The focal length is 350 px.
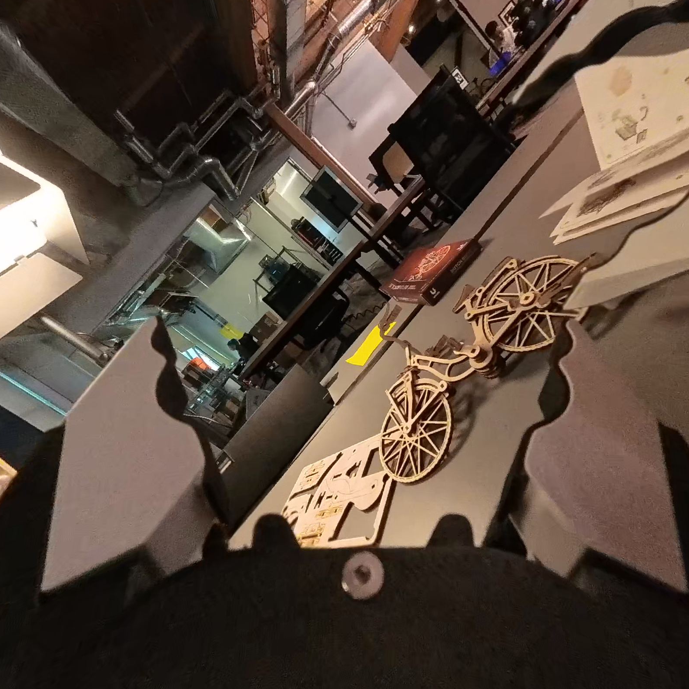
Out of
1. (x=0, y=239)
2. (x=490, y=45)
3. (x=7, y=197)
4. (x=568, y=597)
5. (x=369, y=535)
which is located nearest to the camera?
(x=568, y=597)

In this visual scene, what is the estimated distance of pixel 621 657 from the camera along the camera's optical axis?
0.04 meters

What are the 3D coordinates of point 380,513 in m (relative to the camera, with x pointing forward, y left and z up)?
(0.220, -0.025, -0.105)

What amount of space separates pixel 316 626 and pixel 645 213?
0.28 metres

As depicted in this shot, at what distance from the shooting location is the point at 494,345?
209 millimetres

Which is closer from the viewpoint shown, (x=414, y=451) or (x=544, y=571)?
(x=544, y=571)

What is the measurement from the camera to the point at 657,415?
0.12 metres

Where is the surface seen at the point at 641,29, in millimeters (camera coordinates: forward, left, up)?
(125, -116, 123)

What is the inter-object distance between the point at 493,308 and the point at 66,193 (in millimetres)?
4734

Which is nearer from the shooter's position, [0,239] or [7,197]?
[7,197]

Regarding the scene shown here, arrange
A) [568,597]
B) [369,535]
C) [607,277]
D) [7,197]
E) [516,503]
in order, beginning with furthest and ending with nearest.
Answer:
[7,197] > [369,535] > [607,277] > [516,503] > [568,597]

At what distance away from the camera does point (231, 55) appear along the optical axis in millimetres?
3886

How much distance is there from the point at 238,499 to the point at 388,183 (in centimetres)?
250.6

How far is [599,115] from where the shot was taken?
27.1 centimetres

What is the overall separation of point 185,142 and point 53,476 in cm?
539.2

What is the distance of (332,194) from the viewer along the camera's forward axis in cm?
203.1

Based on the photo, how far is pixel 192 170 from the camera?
4444 millimetres

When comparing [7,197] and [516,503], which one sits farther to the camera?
[7,197]

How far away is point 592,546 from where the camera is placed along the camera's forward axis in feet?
0.18

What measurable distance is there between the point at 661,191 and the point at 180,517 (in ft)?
0.92

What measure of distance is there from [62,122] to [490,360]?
11.858 feet

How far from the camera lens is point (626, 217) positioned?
8.56 inches

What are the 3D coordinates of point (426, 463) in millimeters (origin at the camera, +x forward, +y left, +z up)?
(220, -53, -75)
